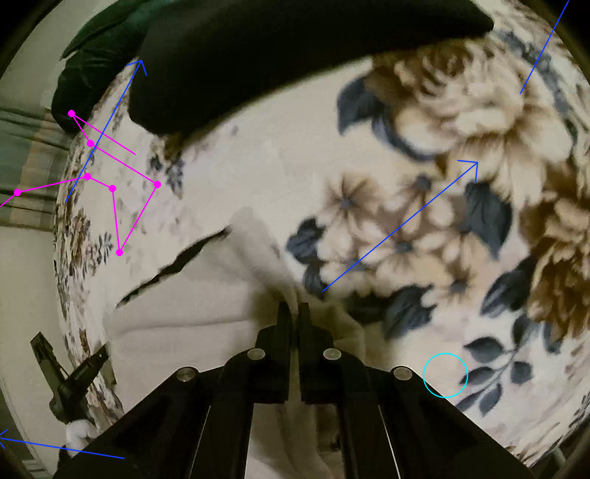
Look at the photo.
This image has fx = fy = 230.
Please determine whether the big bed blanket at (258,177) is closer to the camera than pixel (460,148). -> no
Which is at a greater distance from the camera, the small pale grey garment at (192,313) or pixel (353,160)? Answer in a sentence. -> Between the small pale grey garment at (192,313) and pixel (353,160), the more distant from the lens is the small pale grey garment at (192,313).
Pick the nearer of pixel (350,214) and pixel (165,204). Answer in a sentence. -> Weighing pixel (350,214) against pixel (165,204) for camera distance, the nearer is pixel (350,214).
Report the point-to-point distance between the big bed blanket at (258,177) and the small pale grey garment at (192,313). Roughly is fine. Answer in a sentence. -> The distance of the big bed blanket at (258,177) from the small pale grey garment at (192,313) is about 0.13 meters.
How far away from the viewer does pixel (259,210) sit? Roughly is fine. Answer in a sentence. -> The estimated depth of pixel (259,210) from the camera is 0.17 meters.
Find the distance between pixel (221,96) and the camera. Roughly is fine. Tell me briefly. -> The camera's distance to pixel (221,96) comes out to 0.16 meters.
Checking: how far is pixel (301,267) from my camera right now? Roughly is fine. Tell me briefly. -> Looking through the camera, pixel (301,267) is about 0.15 meters away.
